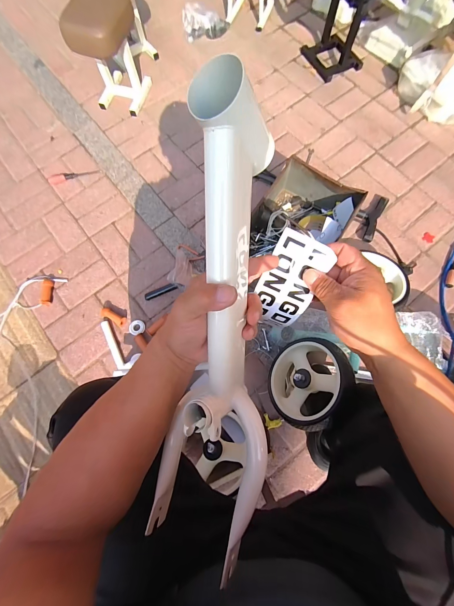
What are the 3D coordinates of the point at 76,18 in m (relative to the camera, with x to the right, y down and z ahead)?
(-0.465, -0.876, 0.797)

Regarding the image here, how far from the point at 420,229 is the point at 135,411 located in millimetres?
1106

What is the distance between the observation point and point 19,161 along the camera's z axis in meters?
1.012

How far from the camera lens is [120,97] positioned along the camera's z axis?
1.061 meters

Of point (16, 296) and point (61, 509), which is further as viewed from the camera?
point (16, 296)

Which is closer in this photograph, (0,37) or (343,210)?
(343,210)

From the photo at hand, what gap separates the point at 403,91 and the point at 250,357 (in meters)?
1.250

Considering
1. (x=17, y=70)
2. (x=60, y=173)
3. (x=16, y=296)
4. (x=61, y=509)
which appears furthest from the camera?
(x=17, y=70)

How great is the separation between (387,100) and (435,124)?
0.213 metres

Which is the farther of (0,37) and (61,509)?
(0,37)

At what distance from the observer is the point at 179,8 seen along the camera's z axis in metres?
1.200

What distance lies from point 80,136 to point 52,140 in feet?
0.370

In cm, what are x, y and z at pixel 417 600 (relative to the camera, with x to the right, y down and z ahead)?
(21.8, 34.0, 29.6)

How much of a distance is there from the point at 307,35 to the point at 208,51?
466mm

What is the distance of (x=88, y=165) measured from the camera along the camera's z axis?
1.007 meters

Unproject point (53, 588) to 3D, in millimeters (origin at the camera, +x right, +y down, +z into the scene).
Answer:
(-136, 223, 202)

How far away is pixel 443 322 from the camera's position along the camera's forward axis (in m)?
0.853

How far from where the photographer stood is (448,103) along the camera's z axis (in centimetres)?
100.6

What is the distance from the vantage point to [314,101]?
1075mm

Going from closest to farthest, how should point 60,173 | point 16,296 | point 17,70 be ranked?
point 16,296, point 60,173, point 17,70

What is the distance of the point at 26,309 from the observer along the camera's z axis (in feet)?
2.815

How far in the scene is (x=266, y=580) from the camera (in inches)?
11.79

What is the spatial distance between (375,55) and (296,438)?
159.1 centimetres
